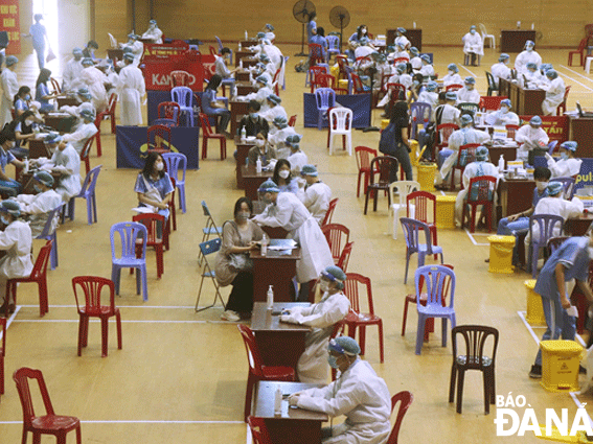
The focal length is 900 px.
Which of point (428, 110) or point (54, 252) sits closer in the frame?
point (54, 252)

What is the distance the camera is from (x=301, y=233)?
11.1 metres

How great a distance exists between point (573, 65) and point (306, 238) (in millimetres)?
26184

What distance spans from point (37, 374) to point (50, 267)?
5693mm

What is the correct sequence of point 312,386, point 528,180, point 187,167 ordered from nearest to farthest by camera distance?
point 312,386
point 528,180
point 187,167

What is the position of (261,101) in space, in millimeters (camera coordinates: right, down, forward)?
(-751, -2618, 19696)

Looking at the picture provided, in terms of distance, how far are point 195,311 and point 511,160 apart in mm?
7627

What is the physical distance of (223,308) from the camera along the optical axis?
461 inches

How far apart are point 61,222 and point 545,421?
921 centimetres

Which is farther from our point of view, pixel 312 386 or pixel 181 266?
pixel 181 266

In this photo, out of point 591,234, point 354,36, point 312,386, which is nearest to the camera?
point 312,386

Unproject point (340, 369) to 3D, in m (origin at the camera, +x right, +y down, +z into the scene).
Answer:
(0.36, 1.20, 7.32)

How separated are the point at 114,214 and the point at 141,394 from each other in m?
6.80

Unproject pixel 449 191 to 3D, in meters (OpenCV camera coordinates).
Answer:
(2.97, -0.59, 17.55)

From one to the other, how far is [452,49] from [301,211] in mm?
27694

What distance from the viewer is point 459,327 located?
351 inches

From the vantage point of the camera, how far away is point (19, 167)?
15.9 m

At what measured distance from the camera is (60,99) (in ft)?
65.1

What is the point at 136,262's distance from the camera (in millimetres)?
11826

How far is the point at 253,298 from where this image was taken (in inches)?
435

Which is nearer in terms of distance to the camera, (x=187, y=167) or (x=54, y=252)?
(x=54, y=252)

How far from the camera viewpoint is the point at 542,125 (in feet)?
66.1

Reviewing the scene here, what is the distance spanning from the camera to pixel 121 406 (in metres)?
9.02
